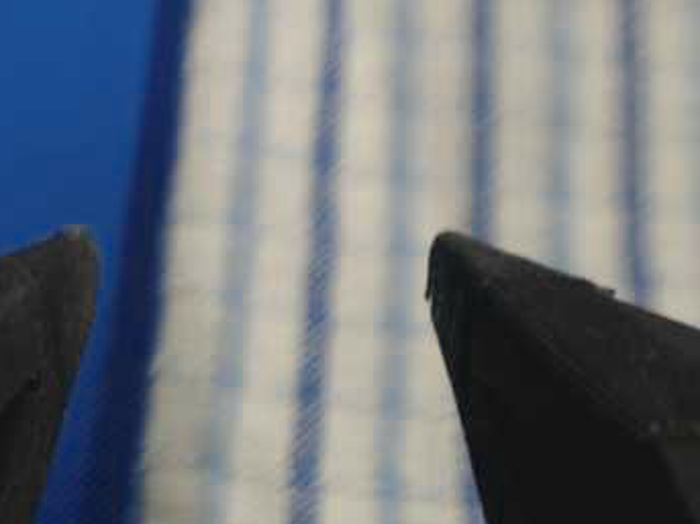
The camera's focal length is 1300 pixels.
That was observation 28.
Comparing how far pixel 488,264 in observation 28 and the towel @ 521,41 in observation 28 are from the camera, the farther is the towel @ 521,41 in observation 28.
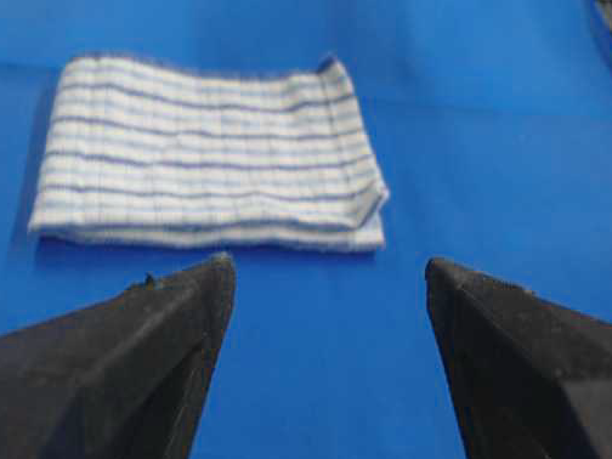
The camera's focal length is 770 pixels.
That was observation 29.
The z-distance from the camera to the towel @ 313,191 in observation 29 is 0.428 m.
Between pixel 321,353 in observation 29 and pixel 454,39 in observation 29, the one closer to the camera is pixel 321,353 in observation 29.
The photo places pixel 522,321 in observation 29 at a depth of 0.115 m.
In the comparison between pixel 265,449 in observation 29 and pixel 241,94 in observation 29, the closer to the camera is pixel 265,449 in observation 29.
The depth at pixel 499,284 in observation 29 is 0.136 m.
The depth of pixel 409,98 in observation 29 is 0.517 m.
